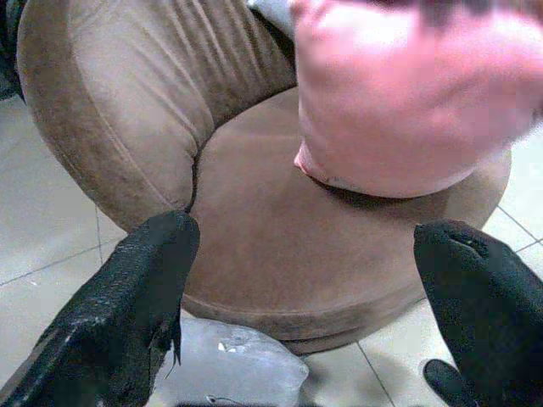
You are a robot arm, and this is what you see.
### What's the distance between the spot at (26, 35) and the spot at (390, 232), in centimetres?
roughly 60.4 centimetres

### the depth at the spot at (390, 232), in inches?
The camera is 21.1 inches from the spot at (390, 232).

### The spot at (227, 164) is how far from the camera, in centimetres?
67.3 centimetres, roughly.

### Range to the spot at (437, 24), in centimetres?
It's 27.4 centimetres away.

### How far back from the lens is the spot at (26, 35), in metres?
Around 0.486 metres.

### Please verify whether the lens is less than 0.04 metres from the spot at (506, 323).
no

